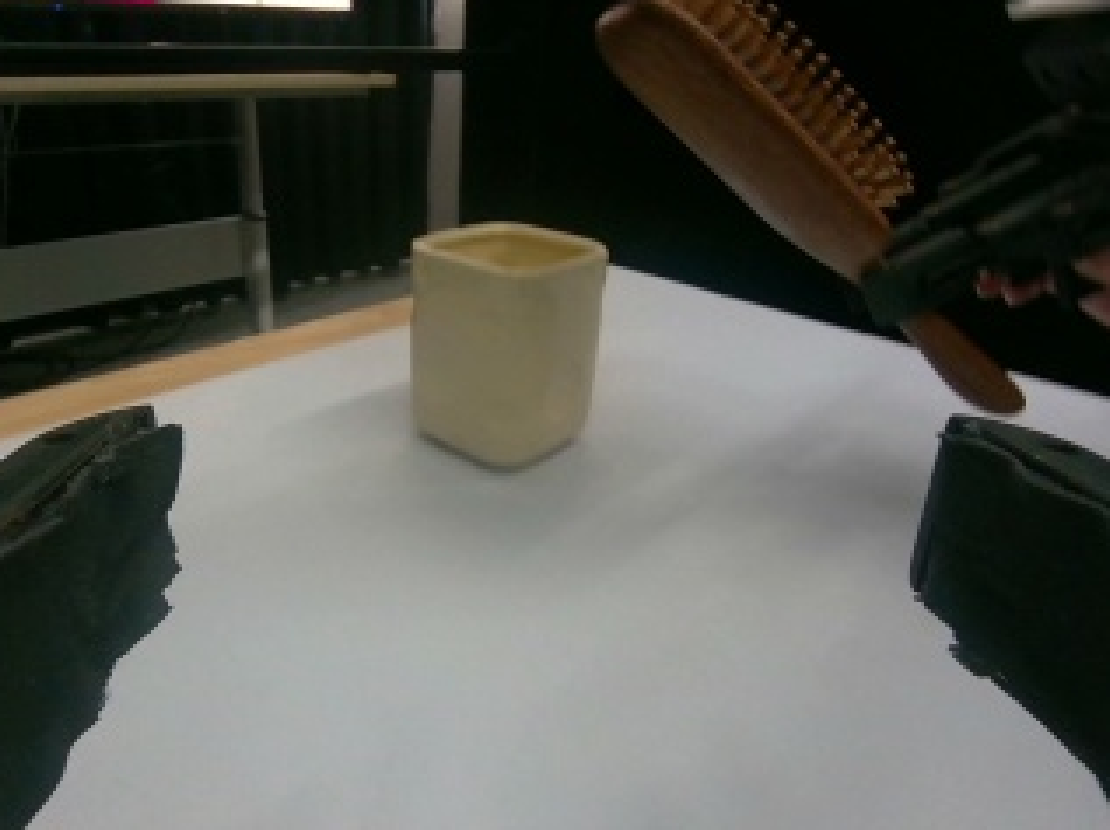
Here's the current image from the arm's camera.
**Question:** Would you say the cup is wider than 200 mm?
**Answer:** no

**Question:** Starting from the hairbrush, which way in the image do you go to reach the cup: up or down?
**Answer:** down

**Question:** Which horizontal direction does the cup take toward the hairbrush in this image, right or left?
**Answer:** right

